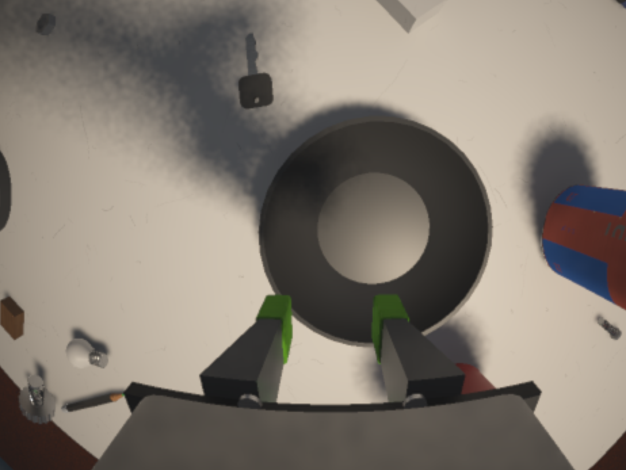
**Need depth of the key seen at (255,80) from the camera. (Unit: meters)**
Estimated at 0.192m.

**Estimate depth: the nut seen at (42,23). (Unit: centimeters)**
Roughly 18.5cm from the viewpoint.

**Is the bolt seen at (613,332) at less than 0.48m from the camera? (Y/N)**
Y

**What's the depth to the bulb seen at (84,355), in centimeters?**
Approximately 22.9cm.

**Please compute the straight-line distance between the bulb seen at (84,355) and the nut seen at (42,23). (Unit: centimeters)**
Estimated: 30.6cm.

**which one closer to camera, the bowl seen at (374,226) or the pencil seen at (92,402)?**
The bowl, I think.

